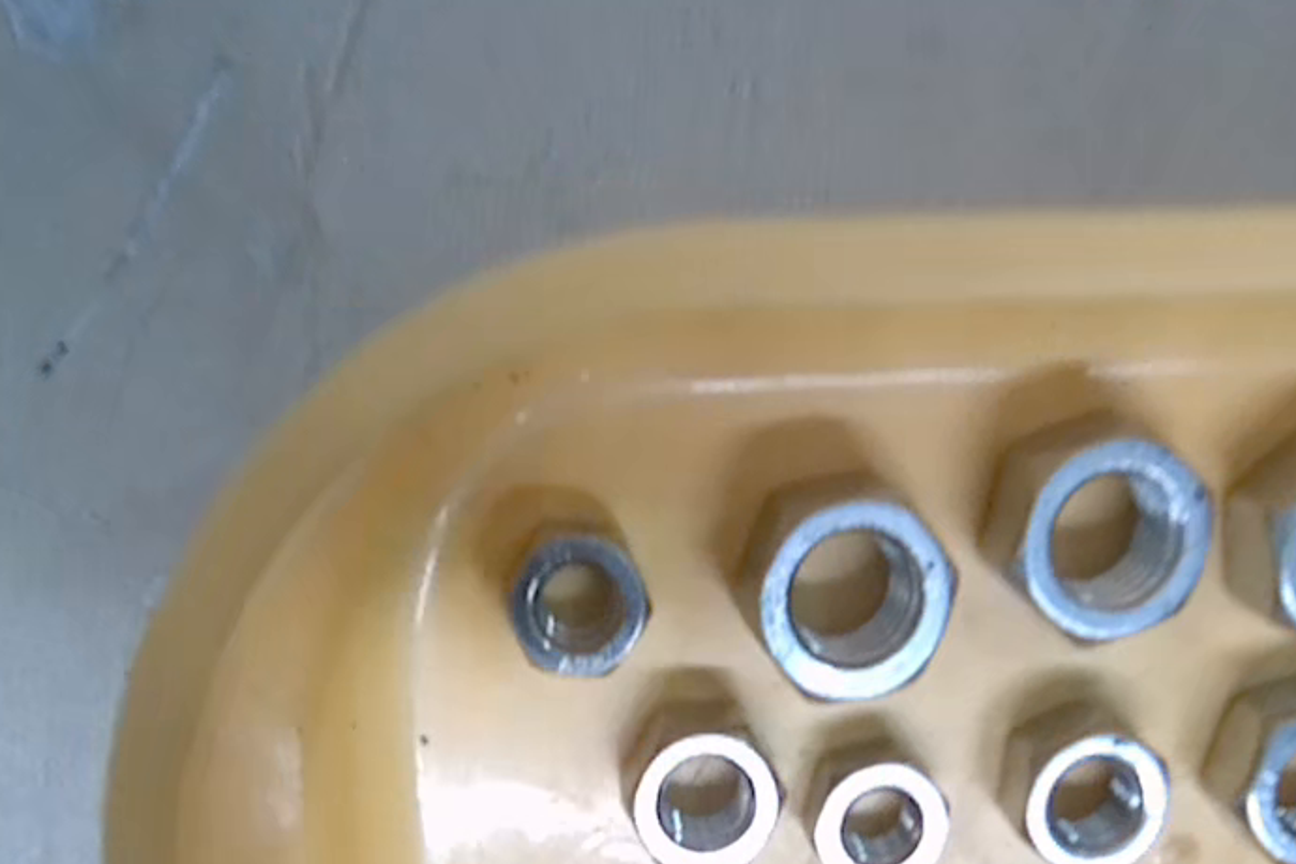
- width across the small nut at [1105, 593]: 28 millimeters
